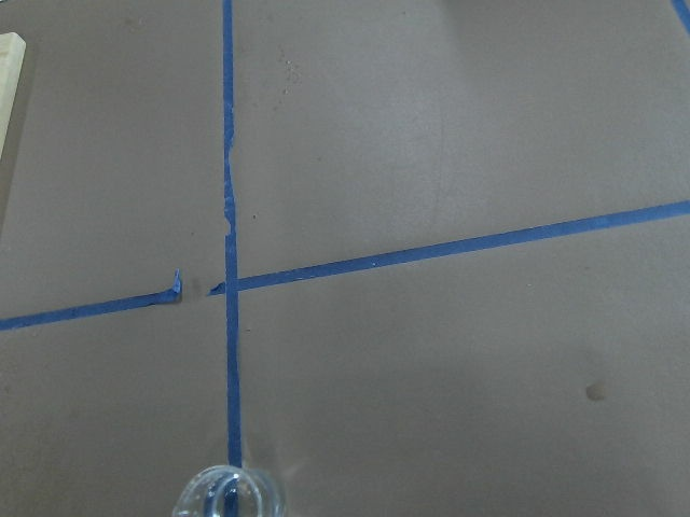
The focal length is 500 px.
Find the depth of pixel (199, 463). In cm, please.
Pixel (199, 463) sits about 34.7 cm away.
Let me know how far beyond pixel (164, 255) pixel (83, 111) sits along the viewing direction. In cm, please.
About 7.7 cm.
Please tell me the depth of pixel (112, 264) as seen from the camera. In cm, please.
Somewhere near 42.0 cm.
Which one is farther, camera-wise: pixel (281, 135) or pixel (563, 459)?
Pixel (281, 135) is farther.
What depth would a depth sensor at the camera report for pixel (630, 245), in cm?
35.3 cm from the camera.
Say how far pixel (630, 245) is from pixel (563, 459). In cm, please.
roughly 15.6 cm
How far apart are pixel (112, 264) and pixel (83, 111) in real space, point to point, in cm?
My estimate is 17.8 cm.
